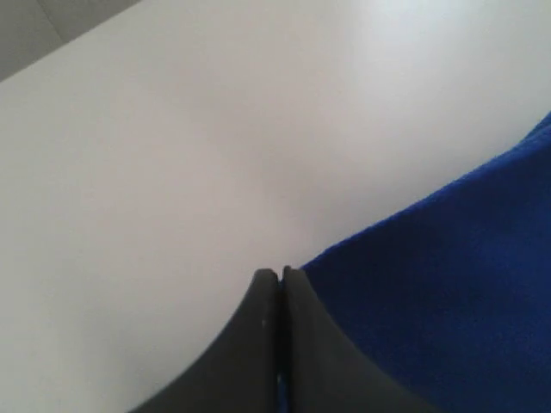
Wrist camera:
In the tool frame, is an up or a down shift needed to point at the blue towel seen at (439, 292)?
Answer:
down
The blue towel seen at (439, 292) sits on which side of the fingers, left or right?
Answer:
right
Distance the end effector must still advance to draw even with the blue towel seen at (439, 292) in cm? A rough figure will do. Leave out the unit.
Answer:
4
